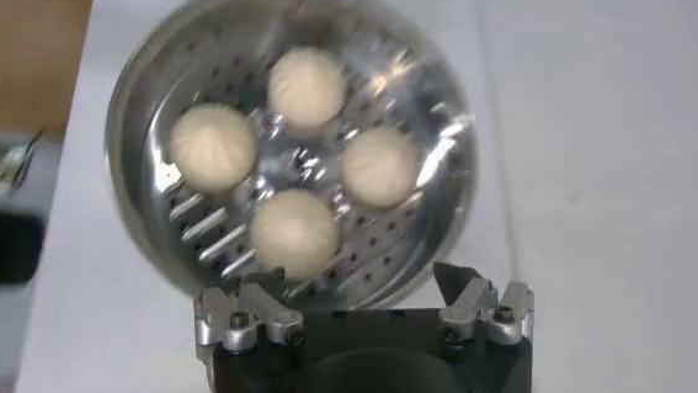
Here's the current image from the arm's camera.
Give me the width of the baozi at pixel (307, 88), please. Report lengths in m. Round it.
I'd put it at 0.07 m.
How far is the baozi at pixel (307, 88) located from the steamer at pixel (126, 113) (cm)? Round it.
Roughly 15 cm in a straight line.
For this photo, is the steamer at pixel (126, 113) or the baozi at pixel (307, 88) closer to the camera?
The steamer is nearer.
